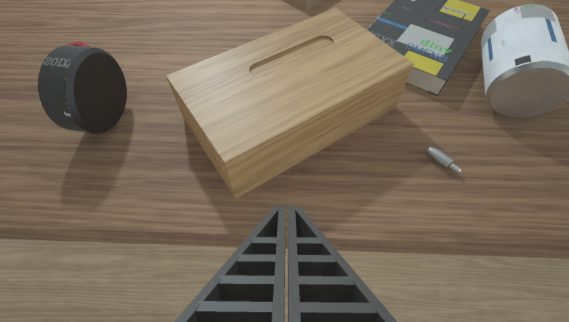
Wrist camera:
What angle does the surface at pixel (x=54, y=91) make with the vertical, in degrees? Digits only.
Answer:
42
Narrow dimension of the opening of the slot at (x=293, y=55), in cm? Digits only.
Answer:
2.2
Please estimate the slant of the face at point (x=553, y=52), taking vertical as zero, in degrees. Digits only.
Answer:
88
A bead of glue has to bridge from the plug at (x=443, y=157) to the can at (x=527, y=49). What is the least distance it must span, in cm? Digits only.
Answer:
8.8
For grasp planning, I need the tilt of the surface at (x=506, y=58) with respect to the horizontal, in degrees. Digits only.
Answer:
57
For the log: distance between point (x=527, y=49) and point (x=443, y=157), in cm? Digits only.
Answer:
13.6
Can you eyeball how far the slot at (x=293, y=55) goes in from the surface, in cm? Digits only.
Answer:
0.3
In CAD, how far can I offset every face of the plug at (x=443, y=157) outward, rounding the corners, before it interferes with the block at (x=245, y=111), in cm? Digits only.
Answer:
6.4
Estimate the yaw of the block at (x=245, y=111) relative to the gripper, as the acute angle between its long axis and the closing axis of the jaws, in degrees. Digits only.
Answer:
34
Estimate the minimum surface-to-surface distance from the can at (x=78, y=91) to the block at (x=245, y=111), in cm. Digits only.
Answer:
6.8
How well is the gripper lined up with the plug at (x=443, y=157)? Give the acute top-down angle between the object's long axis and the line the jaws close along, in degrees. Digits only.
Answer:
48
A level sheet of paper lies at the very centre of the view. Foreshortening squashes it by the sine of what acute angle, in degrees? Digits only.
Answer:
56
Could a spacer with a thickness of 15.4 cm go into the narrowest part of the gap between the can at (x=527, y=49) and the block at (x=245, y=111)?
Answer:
no
